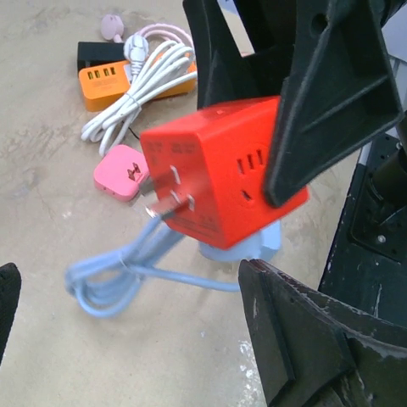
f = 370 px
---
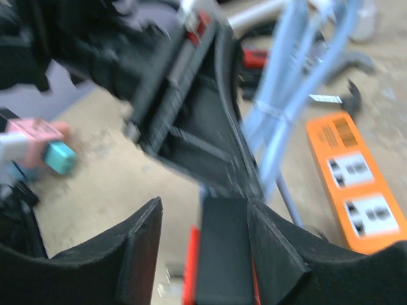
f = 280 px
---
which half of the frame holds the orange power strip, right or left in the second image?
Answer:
right
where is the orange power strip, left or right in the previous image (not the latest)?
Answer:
left
